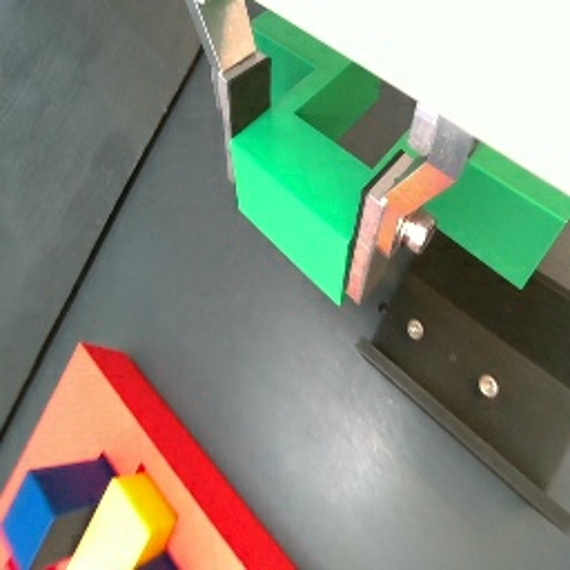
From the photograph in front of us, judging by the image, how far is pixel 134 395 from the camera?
27.6 cm

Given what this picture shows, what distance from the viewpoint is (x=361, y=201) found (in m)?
0.118

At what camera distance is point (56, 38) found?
0.316 meters

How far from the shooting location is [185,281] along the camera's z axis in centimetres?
32.3

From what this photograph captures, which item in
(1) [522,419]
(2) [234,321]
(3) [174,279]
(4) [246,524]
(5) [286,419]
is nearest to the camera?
(1) [522,419]

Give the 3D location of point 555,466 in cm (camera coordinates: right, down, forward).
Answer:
(16.4, 7.9, 20.4)

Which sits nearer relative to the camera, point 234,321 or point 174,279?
point 234,321

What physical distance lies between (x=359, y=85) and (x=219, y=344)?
187 millimetres

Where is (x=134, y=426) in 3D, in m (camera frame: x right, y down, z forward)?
(-0.103, 0.075, 0.248)

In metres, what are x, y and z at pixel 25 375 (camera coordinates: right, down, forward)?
(-0.260, 0.068, 0.355)

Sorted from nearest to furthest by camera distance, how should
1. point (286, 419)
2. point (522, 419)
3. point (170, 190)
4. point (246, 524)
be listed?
point (522, 419) → point (246, 524) → point (286, 419) → point (170, 190)

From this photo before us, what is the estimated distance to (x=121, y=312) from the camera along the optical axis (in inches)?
13.43

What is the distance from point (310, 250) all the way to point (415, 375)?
0.135m

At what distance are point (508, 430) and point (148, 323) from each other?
29.2cm

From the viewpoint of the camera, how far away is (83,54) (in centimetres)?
32.6

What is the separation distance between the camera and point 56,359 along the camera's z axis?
0.358 m

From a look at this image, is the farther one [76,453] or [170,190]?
[170,190]

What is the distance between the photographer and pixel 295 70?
19.0 cm

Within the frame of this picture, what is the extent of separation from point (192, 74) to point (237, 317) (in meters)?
0.209

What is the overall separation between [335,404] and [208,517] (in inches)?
4.13

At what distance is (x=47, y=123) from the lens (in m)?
0.325

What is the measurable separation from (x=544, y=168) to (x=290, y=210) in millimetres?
93

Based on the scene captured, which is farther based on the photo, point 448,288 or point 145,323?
point 145,323
